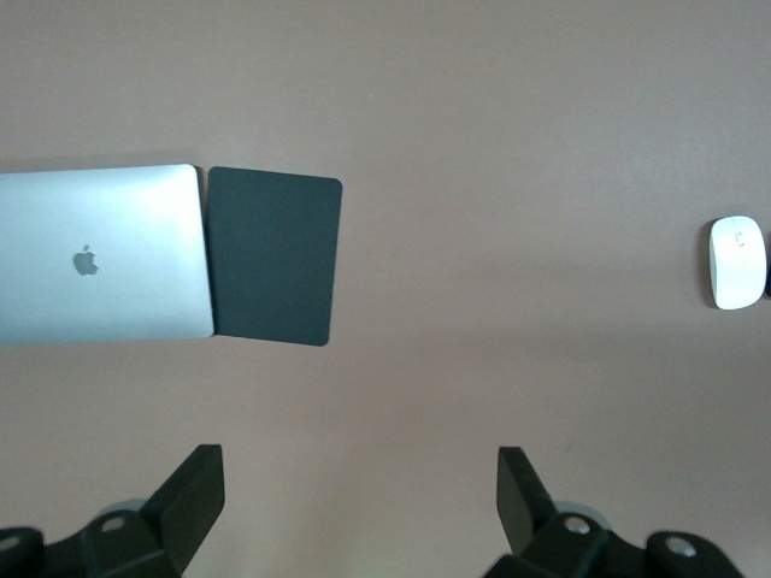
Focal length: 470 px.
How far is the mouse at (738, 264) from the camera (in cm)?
55.7
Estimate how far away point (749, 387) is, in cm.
59.1
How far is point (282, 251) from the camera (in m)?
0.574
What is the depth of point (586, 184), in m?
0.556
